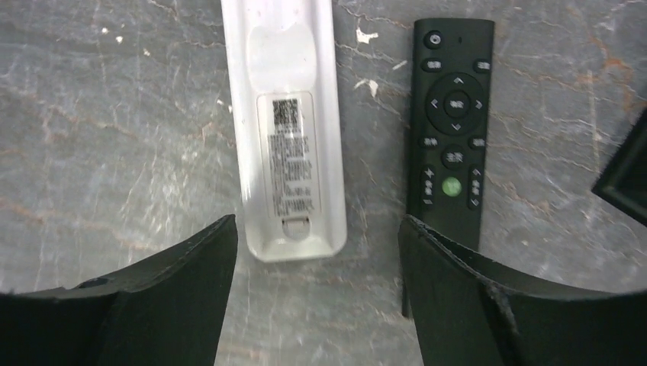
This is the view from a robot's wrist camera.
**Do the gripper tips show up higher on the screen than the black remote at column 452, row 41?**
No

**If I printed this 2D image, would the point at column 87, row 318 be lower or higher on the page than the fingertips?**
Lower

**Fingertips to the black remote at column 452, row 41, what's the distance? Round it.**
About 4 inches

